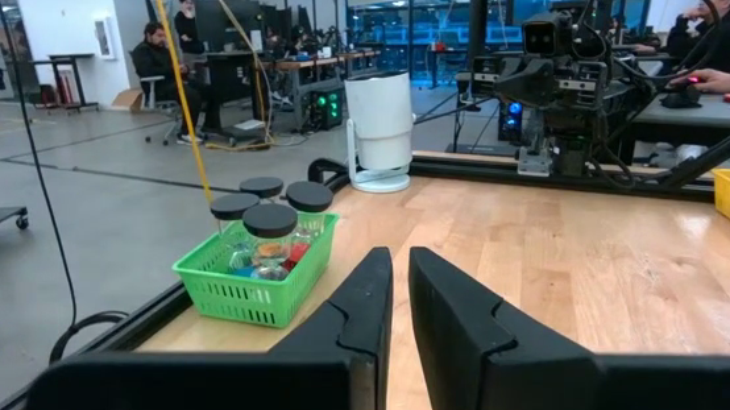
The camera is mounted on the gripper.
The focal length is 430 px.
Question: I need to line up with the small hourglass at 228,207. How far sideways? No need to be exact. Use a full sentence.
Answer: The left-right offset of the small hourglass at 228,207 with respect to the end effector is 0.13 metres left.

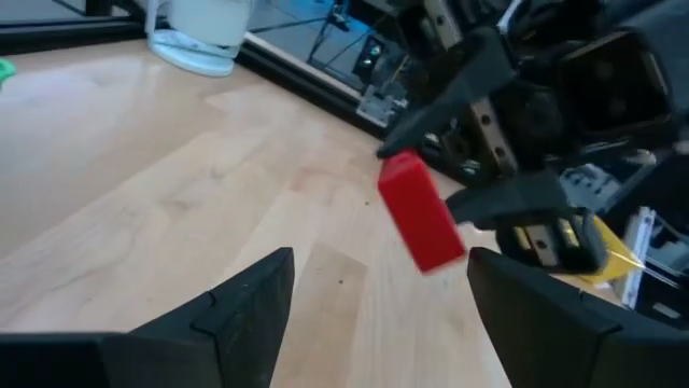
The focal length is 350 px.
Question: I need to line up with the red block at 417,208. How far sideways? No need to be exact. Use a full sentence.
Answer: The left-right offset of the red block at 417,208 with respect to the end effector is 0.01 metres right.

